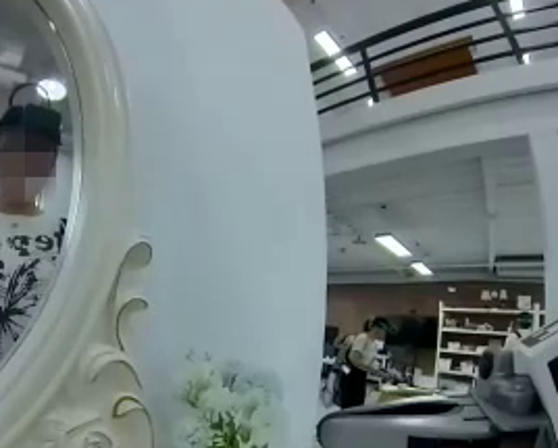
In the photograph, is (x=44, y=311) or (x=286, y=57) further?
(x=286, y=57)

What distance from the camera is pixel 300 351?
70.7cm

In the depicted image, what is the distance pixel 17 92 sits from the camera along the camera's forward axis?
26.6cm

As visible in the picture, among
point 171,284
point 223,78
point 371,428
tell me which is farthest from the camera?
point 223,78

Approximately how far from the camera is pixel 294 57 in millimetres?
960

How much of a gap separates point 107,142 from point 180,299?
0.727ft

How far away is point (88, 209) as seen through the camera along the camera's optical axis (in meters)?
0.272

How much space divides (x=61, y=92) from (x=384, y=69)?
3.480 m

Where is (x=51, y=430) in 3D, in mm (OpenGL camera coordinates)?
(-194, -186, -190)

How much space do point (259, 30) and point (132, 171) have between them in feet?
2.122

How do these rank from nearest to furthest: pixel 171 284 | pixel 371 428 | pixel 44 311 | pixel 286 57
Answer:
1. pixel 371 428
2. pixel 44 311
3. pixel 171 284
4. pixel 286 57

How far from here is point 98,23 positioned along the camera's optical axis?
1.052 feet

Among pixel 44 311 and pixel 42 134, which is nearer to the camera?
pixel 44 311

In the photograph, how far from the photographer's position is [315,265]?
0.817m

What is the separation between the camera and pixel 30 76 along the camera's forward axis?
0.914ft

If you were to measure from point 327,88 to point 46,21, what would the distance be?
11.483ft

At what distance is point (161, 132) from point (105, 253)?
223 mm

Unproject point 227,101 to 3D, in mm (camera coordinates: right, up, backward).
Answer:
(-83, 230, -595)

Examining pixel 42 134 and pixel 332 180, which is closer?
pixel 42 134

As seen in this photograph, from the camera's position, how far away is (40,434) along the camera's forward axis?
0.181 m

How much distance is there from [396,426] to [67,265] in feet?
0.944

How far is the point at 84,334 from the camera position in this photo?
236 millimetres

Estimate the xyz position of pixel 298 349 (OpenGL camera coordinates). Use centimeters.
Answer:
(5.6, -27.4, -69.9)
